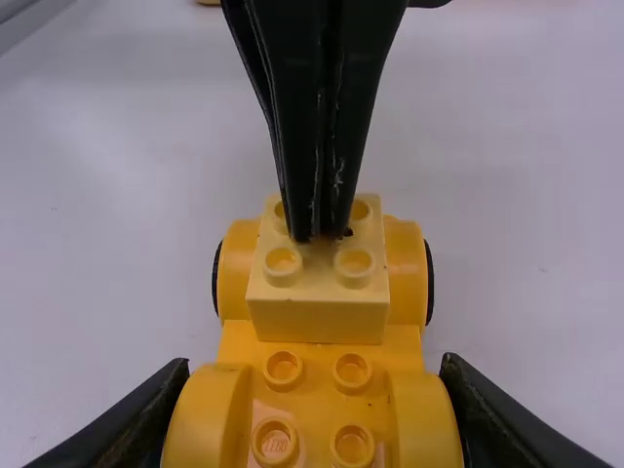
| the spot at x=430, y=295 vs the spot at x=237, y=447 closest | The spot at x=237, y=447. |
| how much farther the spot at x=420, y=204 is than the pale yellow block at pixel x=317, y=320 | 2.7 in. |
| the spot at x=131, y=273 depth (from camera) | 5.5 in. |
